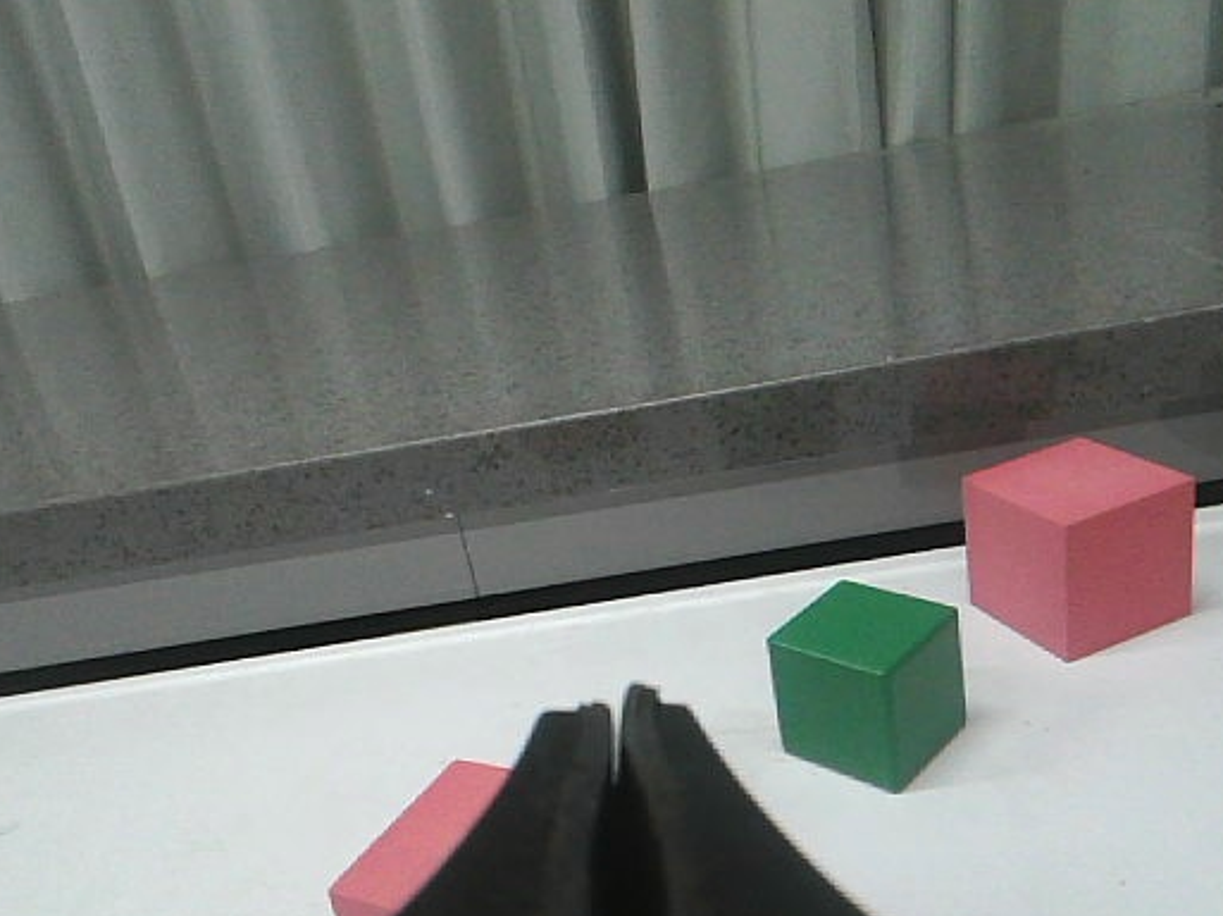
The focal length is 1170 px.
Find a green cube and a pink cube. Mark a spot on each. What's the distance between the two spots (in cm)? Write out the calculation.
Green cube: at (866, 673), depth ~ 38.8 cm
Pink cube: at (1078, 528), depth ~ 43.3 cm
Difference in the image plane ~ 10.0 cm
Depth difference = 43.3 - 38.8 = 4.5 cm
Total distance = sqrt(difference in the image plane**2 + depth difference**2) = sqrt(10.0**2 + 4.5**2) = 11.0 cm
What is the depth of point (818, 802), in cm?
40.6
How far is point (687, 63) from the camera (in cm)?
110.8
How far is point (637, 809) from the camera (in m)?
0.10
